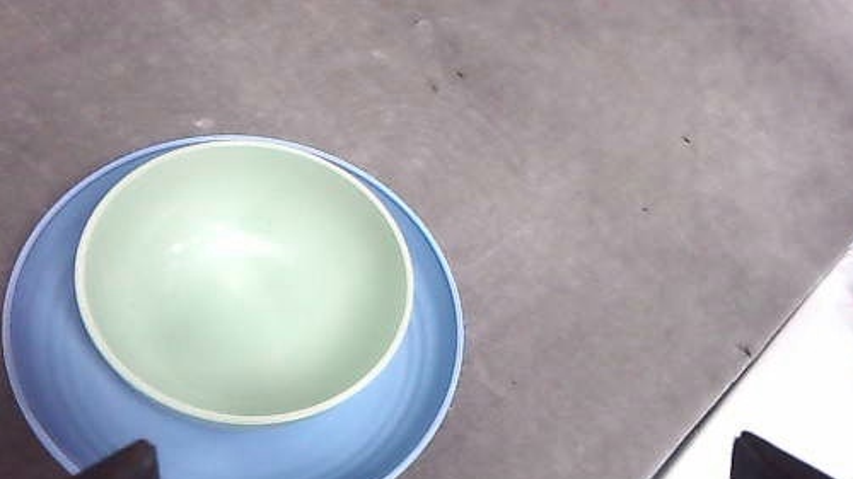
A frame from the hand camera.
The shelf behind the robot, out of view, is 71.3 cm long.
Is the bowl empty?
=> Yes, it's empty.
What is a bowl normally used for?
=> Holding food
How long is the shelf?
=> 71.3 cm
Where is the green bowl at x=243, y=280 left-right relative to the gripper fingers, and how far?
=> Close to 102 mm left.
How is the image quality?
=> The image is a bit soft and grainy, with bright, washed-out areas.
